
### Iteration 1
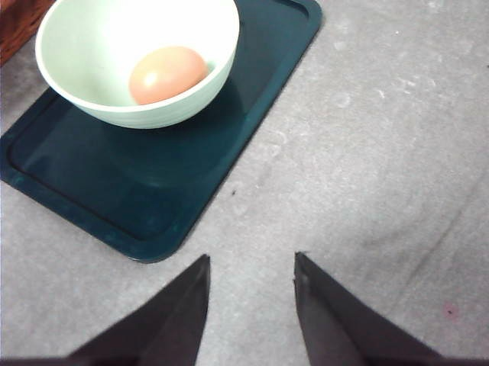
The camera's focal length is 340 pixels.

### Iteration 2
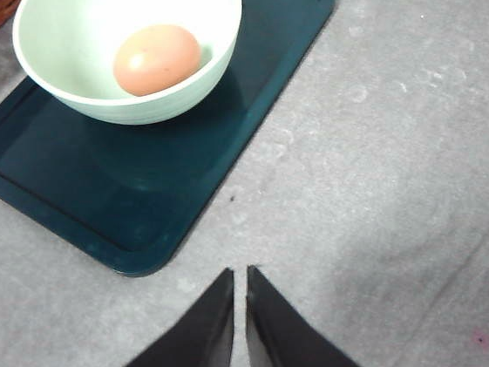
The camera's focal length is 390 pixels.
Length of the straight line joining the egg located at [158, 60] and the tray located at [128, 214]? 10 cm
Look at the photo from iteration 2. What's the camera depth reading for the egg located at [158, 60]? 24 cm
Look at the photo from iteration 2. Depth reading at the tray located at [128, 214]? 24 cm
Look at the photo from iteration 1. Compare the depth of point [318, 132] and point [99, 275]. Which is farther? point [318, 132]
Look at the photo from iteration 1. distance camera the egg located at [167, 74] 24 cm
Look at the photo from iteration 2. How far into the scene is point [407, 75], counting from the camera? 28 cm
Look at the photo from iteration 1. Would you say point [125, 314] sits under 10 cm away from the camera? no
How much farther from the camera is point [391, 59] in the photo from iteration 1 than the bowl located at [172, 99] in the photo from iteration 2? 8 cm
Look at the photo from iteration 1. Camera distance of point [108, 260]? 23 cm
